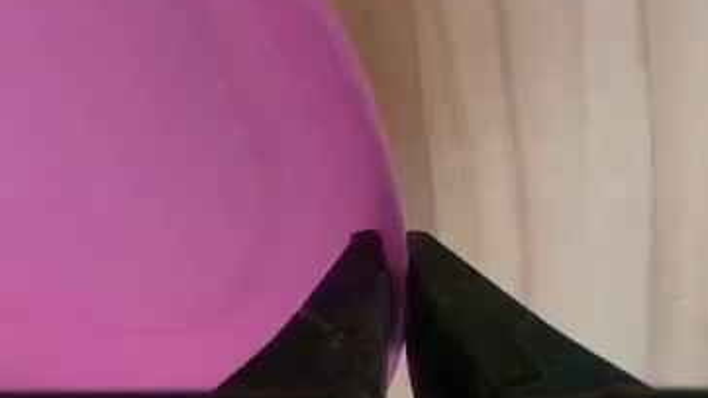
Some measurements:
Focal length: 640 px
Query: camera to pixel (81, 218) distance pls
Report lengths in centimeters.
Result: About 14.1cm from the camera.
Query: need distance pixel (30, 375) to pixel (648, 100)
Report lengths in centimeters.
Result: 18.1cm
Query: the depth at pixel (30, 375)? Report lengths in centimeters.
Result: Roughly 16.5cm from the viewpoint.
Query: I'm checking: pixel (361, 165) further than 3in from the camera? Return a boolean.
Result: True
